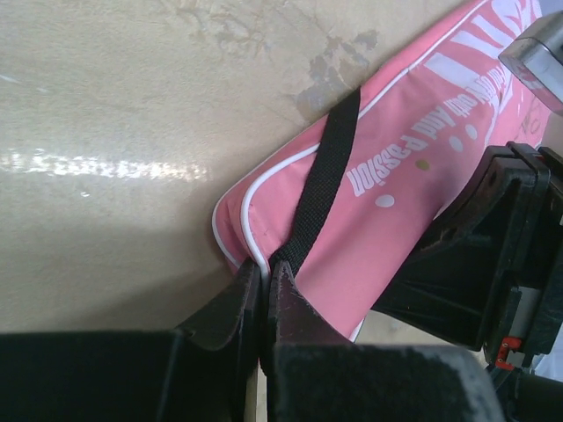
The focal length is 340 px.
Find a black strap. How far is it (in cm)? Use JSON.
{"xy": [327, 170], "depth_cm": 17.7}
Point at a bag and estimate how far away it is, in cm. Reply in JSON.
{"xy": [383, 163], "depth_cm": 20.9}
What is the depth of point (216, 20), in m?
0.164
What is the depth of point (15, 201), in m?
0.111
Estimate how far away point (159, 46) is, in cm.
14.4
